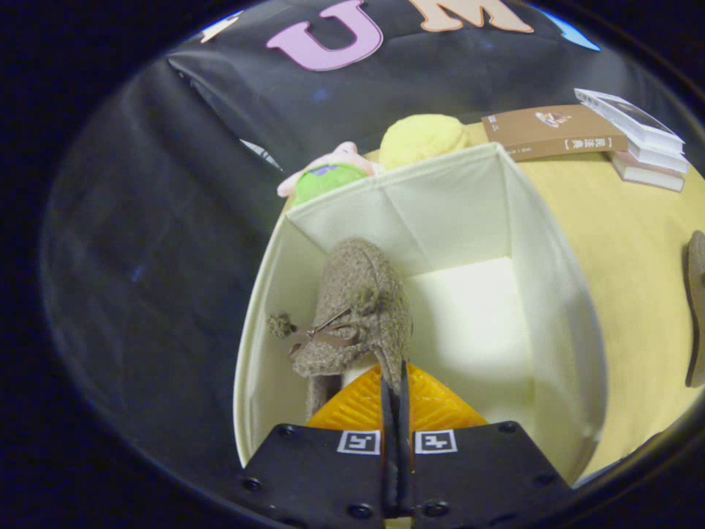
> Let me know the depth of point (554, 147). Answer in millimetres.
241 mm
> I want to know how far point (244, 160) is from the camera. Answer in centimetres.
69.1 cm
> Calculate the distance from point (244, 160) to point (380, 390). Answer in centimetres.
85.1 cm
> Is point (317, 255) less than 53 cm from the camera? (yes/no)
Yes
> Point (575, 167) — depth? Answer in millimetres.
239 mm
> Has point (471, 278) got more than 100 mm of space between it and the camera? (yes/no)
Yes
